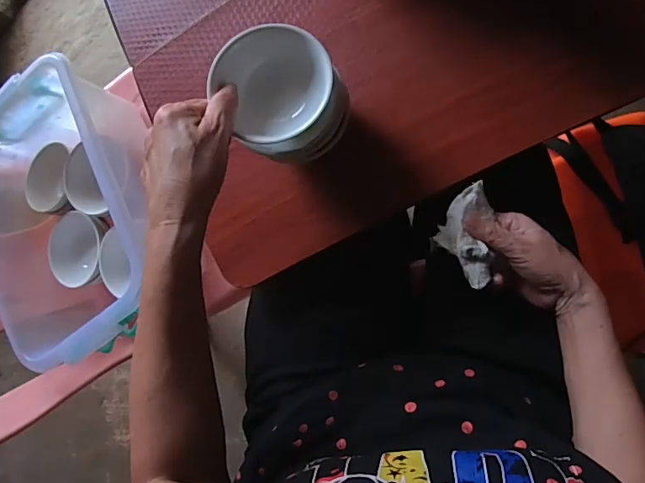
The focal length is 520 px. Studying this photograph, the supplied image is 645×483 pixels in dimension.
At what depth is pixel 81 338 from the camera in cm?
51.0

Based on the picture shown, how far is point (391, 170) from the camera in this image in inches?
19.26

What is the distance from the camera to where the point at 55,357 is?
51.7 centimetres

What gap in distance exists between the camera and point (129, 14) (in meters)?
0.550

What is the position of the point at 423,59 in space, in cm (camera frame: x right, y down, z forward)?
(9.4, -17.8, 47.2)

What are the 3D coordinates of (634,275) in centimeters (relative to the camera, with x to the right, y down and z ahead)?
(44.9, 3.8, 64.9)

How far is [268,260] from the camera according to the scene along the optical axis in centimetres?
51.5

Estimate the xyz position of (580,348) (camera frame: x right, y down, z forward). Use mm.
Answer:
(227, 91, 408)

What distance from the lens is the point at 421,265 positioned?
19.12 inches

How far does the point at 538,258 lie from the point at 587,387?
12.2 cm

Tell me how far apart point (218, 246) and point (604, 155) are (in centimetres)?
54.0

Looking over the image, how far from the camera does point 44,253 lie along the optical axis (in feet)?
2.050

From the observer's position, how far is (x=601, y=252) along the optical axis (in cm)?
67.0

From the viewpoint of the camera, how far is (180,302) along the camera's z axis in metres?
0.356

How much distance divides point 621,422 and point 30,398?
0.642 metres
